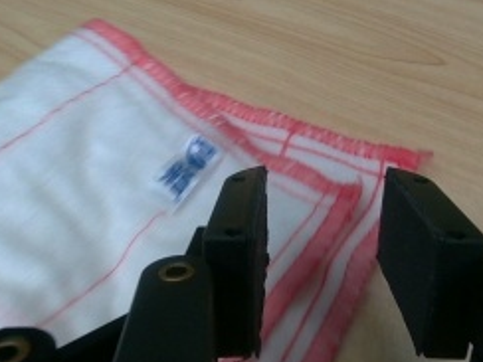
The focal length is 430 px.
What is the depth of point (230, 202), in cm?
8.6
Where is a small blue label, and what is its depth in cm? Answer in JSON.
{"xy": [189, 173], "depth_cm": 14.9}
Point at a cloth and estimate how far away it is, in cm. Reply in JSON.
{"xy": [42, 194], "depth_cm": 14.8}
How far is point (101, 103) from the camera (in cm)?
16.7
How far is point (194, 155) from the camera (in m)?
0.15
